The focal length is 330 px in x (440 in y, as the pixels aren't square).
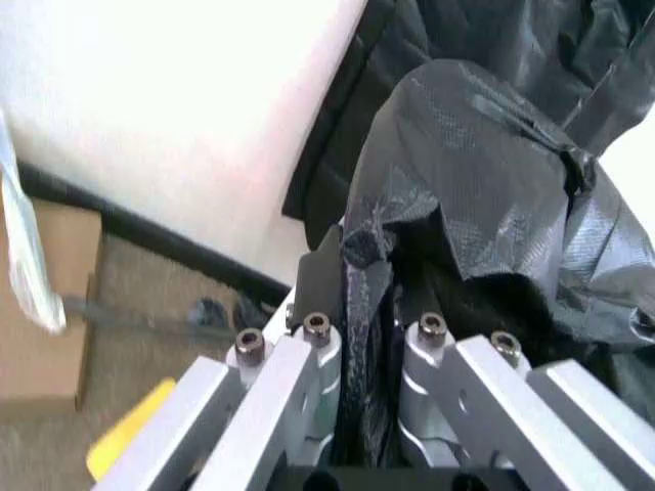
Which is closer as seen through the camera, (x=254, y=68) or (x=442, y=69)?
(x=442, y=69)

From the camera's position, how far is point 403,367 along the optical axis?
0.089 metres

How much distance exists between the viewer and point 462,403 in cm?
7.3

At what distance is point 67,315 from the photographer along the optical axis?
38.2 centimetres

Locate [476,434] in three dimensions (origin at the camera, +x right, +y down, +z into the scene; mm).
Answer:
(31, 29, 69)

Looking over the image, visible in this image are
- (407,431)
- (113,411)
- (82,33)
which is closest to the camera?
(407,431)

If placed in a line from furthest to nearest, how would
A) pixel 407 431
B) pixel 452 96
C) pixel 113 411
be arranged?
pixel 113 411, pixel 452 96, pixel 407 431

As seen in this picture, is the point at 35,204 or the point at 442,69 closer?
the point at 442,69

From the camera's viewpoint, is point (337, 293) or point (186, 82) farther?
point (186, 82)

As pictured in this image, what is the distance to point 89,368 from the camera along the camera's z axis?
0.423m

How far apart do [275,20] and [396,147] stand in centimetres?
26.4

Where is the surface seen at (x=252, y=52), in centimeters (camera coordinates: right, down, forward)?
(-7.8, -15.2, 34.3)

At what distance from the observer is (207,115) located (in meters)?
0.387

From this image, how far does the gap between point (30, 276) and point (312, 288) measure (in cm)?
41.0

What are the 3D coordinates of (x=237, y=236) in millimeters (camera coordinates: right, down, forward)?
(-137, -13, 507)

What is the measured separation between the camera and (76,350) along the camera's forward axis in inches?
14.77

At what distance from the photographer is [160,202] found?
469 mm

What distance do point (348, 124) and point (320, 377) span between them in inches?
11.15

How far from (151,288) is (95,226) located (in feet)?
0.333

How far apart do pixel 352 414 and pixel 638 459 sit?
0.204ft

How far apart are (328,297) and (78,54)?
1.325 ft

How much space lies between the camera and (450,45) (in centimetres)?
28.6

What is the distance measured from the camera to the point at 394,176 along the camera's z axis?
0.108 m
